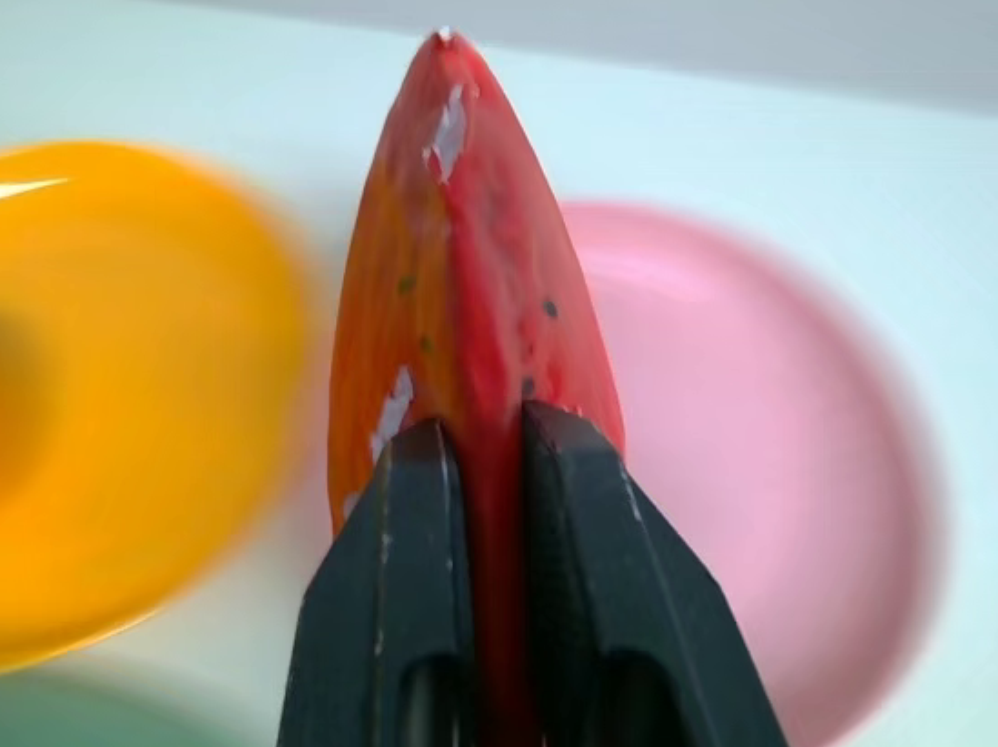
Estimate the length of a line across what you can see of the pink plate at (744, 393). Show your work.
True size ≈ 17.4 cm
Edge pixels: (636, 208), (902, 665)
Size in the image = sqrt((902 - 636)^2 + (665 - 208)^2) = 529 px
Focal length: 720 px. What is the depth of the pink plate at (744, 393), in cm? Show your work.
Depth = focal length * true size / size in the image = 720 * 17.4 / 529 = 23.7 cm
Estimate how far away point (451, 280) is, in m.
0.091
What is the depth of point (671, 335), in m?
0.266
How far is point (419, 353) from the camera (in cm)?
9.5
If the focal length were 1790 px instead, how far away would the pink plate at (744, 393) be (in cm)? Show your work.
Depth = focal length * true size / size in the image = 1790 * 17.4 / 529 = 58.9 cm
